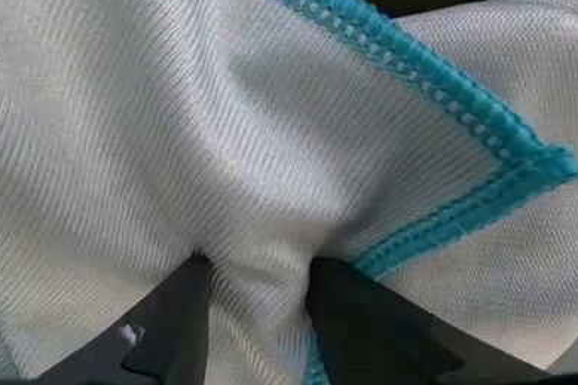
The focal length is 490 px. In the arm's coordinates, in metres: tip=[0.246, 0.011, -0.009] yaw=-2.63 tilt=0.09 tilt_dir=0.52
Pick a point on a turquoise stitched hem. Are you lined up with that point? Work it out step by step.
Turquoise stitched hem: at (407, 76)
Spot straight below the gripper: (274, 282)
Gap right in the picture ≈ 0.023 m
Gap up in the picture ≈ 0.045 m
Picture right, in the arm's axes = (cos(yaw), sin(yaw)) = (cos(-2.63), sin(-2.63)) = (-0.872, -0.490)
Picture up, in the arm's axes = (-sin(yaw), cos(yaw)) = (0.490, -0.872)
Move = gap right × picture right + gap up × picture up = 0.023 × (-0.872, -0.490) + 0.045 × (0.490, -0.872) = (0.002, -0.051) m
Target = tip + move = (0.246, 0.011) + (0.002, -0.051) = (0.248, -0.040) m
Distance to move = √(0.002² + (-0.051)²) = 0.051 m
Lined up (within 0.02 m)? 0.051 ≥ 0.02, so no
